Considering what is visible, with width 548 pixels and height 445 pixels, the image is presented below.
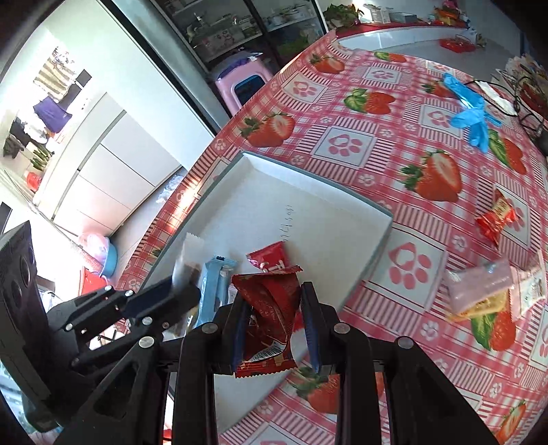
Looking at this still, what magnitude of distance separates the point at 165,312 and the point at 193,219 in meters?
0.156

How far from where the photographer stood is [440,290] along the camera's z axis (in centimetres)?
14.8

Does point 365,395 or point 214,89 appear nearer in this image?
point 365,395

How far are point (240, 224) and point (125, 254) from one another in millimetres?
1432

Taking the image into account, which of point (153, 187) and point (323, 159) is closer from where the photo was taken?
point (323, 159)

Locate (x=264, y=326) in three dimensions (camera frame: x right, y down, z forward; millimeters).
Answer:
(-6, 45, 97)

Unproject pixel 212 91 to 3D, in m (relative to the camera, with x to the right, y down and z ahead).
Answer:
(-0.333, -0.740, 0.881)

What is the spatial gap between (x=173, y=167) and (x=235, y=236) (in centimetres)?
127.9

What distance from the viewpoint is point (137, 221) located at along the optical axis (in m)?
1.306

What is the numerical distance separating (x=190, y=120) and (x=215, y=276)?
1.065 meters

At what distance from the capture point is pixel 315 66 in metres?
0.332

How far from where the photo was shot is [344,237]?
0.202 meters

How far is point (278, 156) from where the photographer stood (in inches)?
11.11

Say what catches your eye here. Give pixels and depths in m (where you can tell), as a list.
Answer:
- small red packet (497, 217)
- pink packet (479, 283)
- white packet (531, 283)
- red snack packet (270, 307): 0.097 m
- tray (308, 199): 0.235 m

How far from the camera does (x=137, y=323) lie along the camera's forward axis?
106 mm

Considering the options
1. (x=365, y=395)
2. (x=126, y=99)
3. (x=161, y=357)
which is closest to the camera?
(x=365, y=395)

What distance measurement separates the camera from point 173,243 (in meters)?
0.248

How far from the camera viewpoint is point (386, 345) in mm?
68
